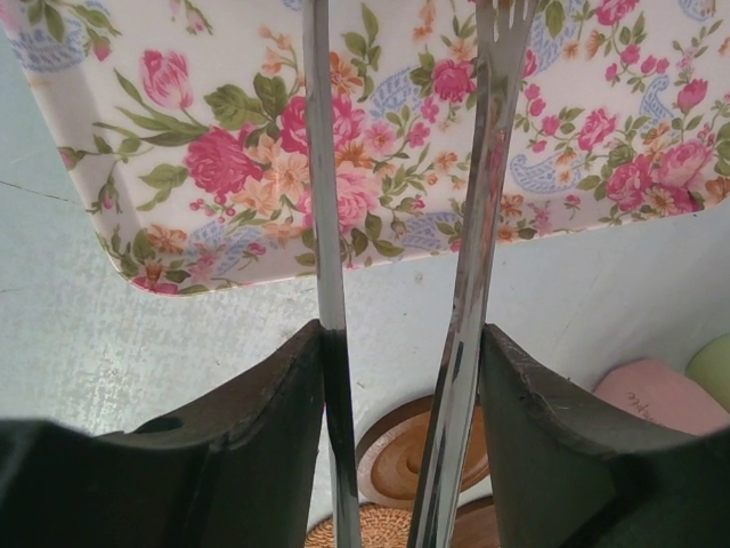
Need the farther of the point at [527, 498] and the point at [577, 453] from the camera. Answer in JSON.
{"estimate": "point at [527, 498]"}
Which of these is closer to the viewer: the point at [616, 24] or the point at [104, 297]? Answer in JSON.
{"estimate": "point at [616, 24]"}
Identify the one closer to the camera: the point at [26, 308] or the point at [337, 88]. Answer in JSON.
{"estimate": "point at [337, 88]"}
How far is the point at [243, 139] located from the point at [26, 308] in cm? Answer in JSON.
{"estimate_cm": 11.7}
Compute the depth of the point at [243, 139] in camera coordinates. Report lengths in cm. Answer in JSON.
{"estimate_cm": 18.9}
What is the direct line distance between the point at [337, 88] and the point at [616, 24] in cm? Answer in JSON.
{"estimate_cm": 11.6}
